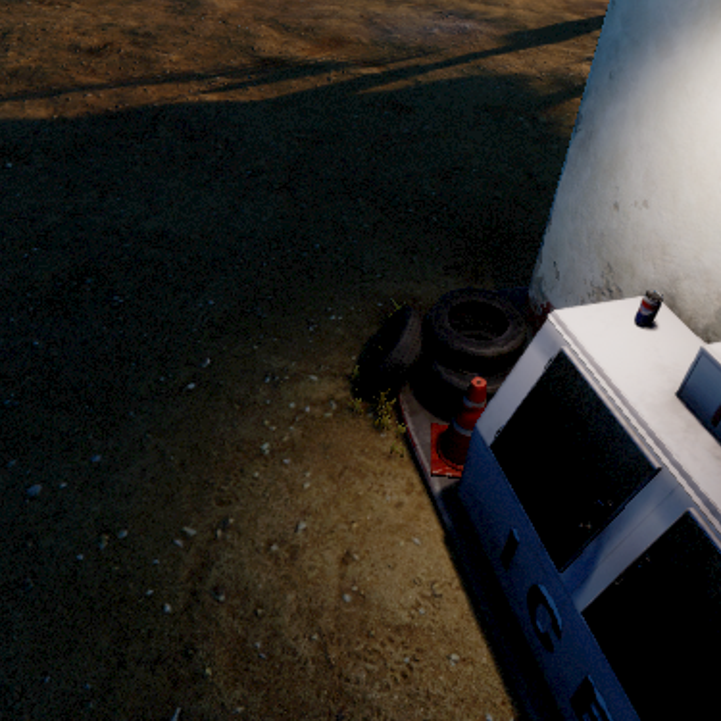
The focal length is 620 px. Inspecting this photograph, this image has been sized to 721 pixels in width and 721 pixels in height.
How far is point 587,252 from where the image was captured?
3748 millimetres

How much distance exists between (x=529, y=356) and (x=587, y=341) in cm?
36

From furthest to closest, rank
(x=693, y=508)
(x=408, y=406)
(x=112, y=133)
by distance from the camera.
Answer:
(x=112, y=133) > (x=408, y=406) > (x=693, y=508)

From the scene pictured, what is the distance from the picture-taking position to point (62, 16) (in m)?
11.7

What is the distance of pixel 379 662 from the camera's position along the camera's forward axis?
138 inches

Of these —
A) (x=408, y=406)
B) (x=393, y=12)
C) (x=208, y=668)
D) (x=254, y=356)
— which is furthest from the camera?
(x=393, y=12)

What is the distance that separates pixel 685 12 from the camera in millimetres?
2671

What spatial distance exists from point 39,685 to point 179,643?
2.33ft

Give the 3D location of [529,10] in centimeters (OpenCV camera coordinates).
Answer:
(399, -826, 1349)

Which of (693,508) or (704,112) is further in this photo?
(704,112)

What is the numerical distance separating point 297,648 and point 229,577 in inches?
22.6

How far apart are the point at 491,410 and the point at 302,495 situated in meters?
1.43

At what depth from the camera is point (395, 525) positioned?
4.04 meters

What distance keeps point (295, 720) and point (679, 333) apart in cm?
271

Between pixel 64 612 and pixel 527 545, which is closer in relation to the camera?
pixel 527 545

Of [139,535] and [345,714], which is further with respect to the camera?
[139,535]

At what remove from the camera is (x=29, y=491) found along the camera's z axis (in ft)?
14.0

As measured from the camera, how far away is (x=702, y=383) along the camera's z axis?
2.56 metres

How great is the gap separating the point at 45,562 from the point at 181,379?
5.16ft

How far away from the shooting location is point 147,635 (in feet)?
11.9

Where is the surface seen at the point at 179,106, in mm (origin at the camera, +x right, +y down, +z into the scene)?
(-2707, -3827, 8806)

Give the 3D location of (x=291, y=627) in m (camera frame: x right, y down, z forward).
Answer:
(-0.38, 1.45, 3.64)

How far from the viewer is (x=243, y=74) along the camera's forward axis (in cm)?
993
